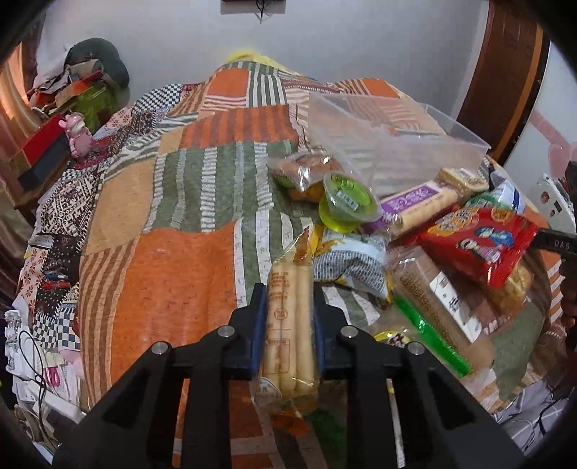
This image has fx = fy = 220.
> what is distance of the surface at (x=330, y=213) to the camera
18.6 cm.
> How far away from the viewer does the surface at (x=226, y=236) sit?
19.1 cm.
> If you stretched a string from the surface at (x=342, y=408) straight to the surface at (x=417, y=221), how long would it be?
16.5 cm.
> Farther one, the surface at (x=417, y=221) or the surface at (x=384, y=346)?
The surface at (x=417, y=221).
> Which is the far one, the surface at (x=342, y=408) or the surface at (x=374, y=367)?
The surface at (x=342, y=408).
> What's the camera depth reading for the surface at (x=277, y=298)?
9.8 cm.
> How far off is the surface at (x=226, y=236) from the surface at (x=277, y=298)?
10.9 cm.
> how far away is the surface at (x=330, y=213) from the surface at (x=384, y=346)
13.1 cm.
